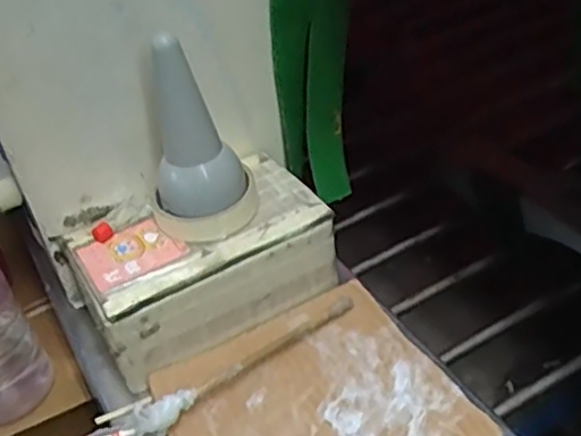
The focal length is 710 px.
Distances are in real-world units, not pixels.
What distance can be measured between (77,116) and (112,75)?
4.2 cm

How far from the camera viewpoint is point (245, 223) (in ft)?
1.82

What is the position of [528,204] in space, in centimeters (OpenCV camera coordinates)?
(21.3, -1.2, 65.1)

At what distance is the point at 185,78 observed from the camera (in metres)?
0.51

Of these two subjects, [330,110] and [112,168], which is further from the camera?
[330,110]

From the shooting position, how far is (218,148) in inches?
21.43

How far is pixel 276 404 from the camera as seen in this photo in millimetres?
519

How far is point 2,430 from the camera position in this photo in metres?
0.62

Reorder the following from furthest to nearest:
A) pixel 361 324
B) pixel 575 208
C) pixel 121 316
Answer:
pixel 575 208
pixel 361 324
pixel 121 316

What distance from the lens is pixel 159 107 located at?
0.54 metres

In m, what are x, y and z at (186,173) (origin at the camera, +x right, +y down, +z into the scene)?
(-0.079, -0.034, 0.539)

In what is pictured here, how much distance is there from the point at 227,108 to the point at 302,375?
9.65 inches

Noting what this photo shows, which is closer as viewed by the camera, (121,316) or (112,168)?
(121,316)

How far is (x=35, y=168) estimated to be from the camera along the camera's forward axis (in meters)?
0.54

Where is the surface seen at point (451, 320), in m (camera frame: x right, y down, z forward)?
(0.180, 0.115, 0.809)

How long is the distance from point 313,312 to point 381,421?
0.349 feet

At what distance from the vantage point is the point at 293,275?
1.857ft

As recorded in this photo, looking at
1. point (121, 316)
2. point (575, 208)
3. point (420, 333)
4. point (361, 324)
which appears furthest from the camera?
point (420, 333)

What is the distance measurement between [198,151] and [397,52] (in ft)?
1.22

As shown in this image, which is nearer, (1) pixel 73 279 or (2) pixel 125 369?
(2) pixel 125 369

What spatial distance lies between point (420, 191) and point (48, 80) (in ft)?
1.48

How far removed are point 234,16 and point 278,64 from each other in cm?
5.6

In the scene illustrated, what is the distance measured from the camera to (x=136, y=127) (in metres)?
0.58
